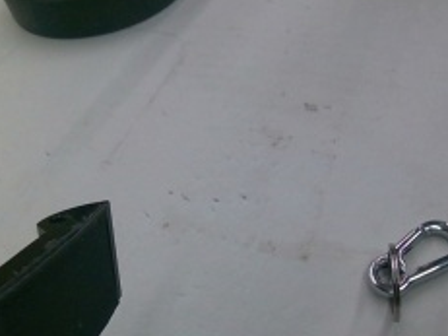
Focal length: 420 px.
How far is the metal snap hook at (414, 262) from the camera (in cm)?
18.0
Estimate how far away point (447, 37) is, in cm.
28.1
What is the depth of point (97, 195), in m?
0.224
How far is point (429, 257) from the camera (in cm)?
18.7
